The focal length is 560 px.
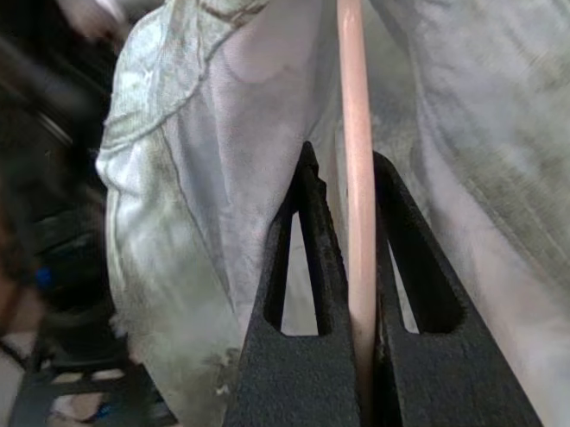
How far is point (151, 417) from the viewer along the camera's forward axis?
61.5 cm

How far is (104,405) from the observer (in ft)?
2.063

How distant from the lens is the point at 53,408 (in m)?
0.626

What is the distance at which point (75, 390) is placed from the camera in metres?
0.641
